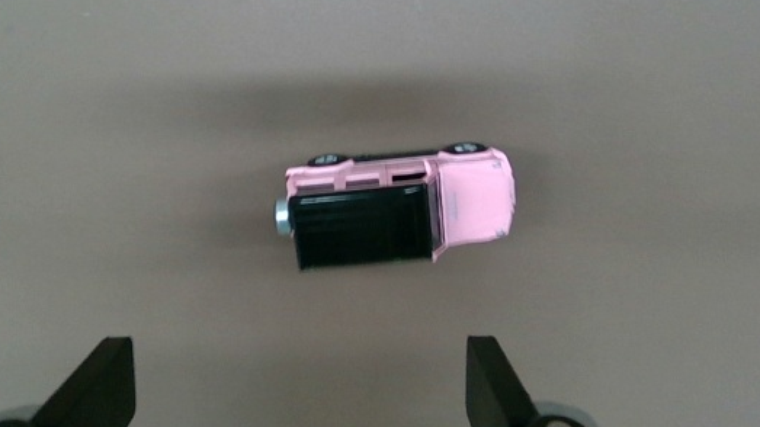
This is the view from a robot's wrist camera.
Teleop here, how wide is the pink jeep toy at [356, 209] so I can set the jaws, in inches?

Something like 2.3 in.

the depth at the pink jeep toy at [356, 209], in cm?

29.1 cm.

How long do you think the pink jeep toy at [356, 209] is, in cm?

It's about 13.0 cm long.

